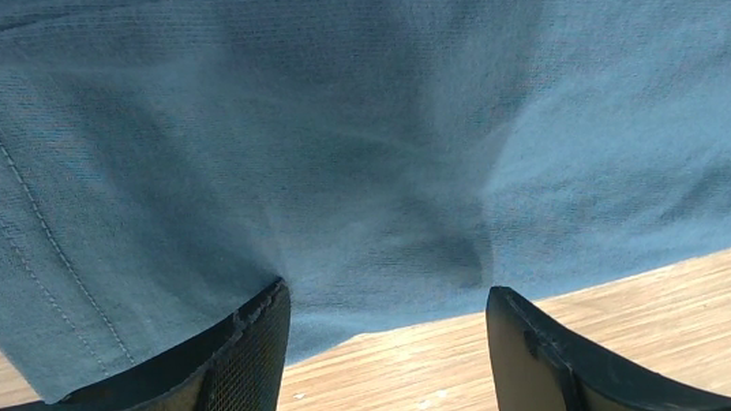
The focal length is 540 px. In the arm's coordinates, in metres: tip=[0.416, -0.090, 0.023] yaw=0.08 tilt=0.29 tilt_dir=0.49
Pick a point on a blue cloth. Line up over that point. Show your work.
Blue cloth: at (394, 105)
Going straight down, the gripper lands at: (386, 278)
Gap right in the image: about 0.002 m
Gap up in the image: about 0.058 m
Image right, in the arm's axes = (cos(yaw), sin(yaw)) = (cos(0.08), sin(0.08)) = (0.997, 0.080)
Image up, in the arm's axes = (-sin(yaw), cos(yaw)) = (-0.080, 0.997)
Move = gap right * image right + gap up * image up = 0.002 * (0.997, 0.080) + 0.058 * (-0.080, 0.997) = (-0.003, 0.058) m
Target = tip + move = (0.416, -0.090) + (-0.003, 0.058) = (0.413, -0.032) m
Length of the move = sqrt((-0.003)^2 + 0.058^2) = 0.058 m
Lined up already (within 0.02 m)? 0.058 >= 0.02, so no
